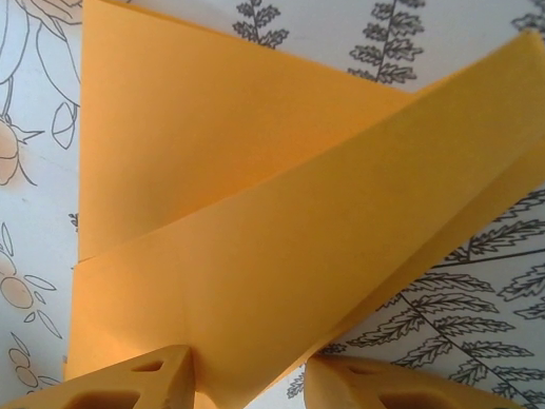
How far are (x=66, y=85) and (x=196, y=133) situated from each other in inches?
1.19

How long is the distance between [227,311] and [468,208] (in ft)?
0.156

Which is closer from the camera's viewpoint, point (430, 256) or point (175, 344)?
point (430, 256)

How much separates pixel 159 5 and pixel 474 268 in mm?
67

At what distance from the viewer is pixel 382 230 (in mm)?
66

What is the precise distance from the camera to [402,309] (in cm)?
7.5

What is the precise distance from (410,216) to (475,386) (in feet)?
0.122

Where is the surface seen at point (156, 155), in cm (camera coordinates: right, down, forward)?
(-2.2, -0.9, 7.8)

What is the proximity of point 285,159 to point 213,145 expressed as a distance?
1.3 cm

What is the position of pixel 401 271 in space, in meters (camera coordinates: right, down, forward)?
(0.022, 0.011, 0.071)

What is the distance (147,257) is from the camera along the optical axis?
0.287 ft

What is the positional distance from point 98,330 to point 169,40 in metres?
0.072

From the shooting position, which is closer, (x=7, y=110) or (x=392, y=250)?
(x=392, y=250)

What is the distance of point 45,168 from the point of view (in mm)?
92

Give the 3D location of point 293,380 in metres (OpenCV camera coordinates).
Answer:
(0.005, 0.039, 0.092)

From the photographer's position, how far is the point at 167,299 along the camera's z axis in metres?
0.088

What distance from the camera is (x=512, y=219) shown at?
0.063 metres

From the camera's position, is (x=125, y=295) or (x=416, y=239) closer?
(x=416, y=239)

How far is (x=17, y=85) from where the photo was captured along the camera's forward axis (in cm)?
8.5

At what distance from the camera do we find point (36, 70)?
82mm

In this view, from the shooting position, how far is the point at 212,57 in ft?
0.222
